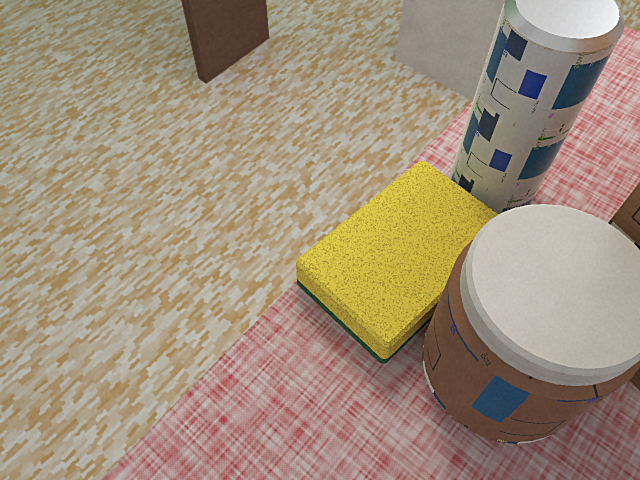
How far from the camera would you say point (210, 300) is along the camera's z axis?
1.321 meters

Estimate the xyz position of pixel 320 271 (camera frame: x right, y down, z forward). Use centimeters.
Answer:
(0.0, 1.7, 30.1)

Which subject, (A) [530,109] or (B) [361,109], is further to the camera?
(B) [361,109]

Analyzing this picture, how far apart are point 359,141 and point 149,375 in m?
0.835

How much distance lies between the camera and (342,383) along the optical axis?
0.294 m

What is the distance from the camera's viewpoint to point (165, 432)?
28.0cm

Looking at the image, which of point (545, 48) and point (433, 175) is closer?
point (545, 48)

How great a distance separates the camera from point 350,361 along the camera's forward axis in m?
0.301

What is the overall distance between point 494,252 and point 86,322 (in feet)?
4.051

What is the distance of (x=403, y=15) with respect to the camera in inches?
64.71

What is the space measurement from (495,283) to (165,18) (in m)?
1.923

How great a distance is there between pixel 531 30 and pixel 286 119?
143.2cm

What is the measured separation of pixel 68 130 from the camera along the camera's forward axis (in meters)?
1.608

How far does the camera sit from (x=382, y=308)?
28.9 cm

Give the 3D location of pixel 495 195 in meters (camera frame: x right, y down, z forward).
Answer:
(0.101, -0.026, 0.326)

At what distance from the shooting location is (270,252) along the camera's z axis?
54.86 inches

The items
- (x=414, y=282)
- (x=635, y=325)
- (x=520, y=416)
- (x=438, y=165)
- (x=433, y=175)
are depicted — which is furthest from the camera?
(x=438, y=165)
